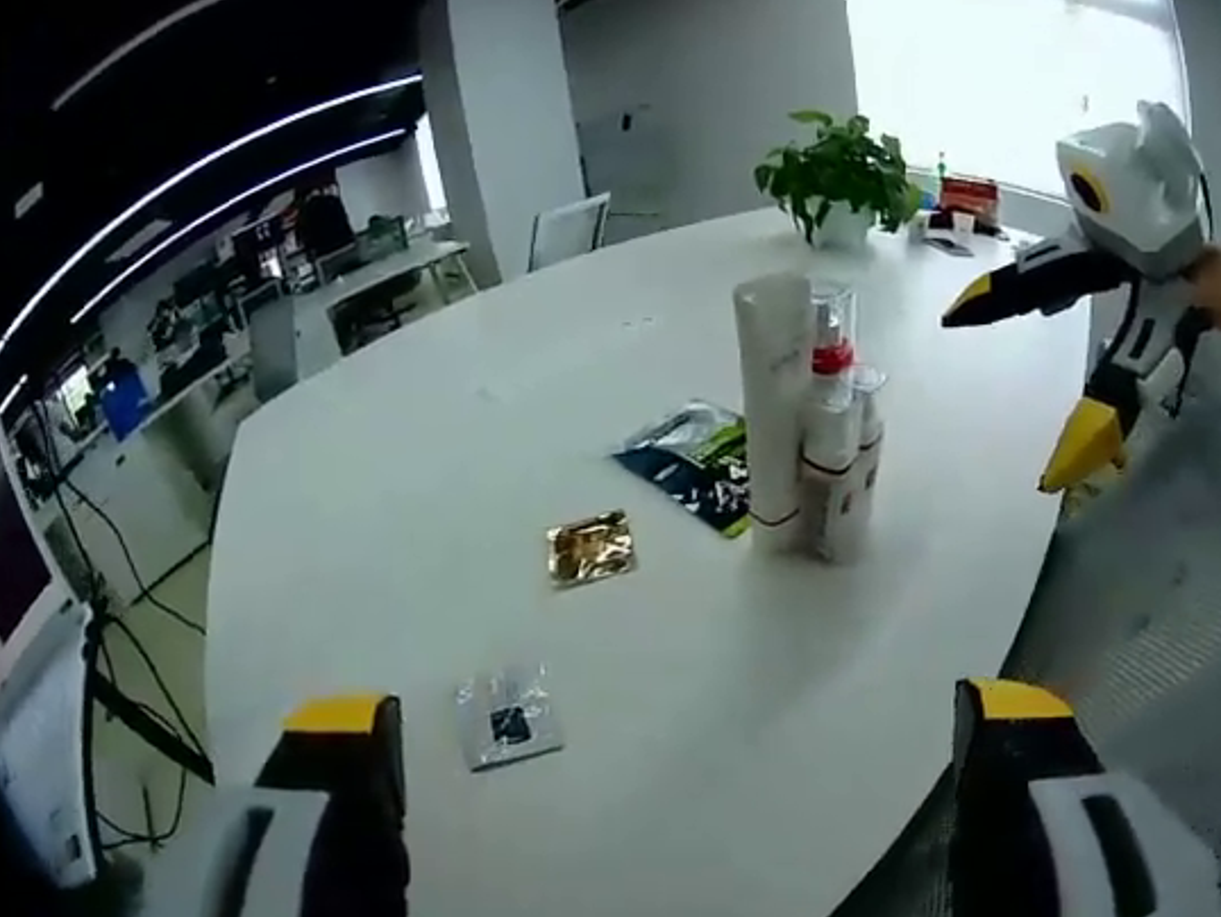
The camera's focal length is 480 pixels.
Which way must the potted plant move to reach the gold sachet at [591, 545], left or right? left
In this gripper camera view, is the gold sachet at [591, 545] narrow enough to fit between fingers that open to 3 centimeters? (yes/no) no
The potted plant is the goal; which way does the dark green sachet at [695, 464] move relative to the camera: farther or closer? farther
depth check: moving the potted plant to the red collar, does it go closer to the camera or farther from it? closer
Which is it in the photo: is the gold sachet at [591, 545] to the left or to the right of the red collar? left
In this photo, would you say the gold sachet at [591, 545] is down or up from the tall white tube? down
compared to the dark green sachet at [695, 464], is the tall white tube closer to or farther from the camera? closer
